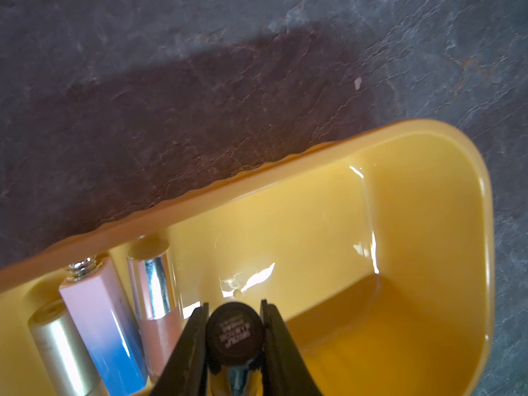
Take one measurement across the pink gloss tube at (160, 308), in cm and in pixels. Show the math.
True size ≈ 2.2 cm
Edge pixels: (136, 313), (178, 306)
Size in the image = √((178 - 136)² + (313 - 306)²) = 43 px
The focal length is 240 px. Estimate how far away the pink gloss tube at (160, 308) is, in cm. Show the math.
Distance = focal length × true size / size in the image = 240 × 2.2 / 43 = 12.3 cm
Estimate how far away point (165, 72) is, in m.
0.13
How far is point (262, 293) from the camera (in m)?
0.16
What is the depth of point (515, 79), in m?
0.19
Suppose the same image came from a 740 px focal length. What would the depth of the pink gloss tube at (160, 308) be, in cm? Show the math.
Distance = focal length × true size / size in the image = 740 × 2.2 / 43 = 37.9 cm
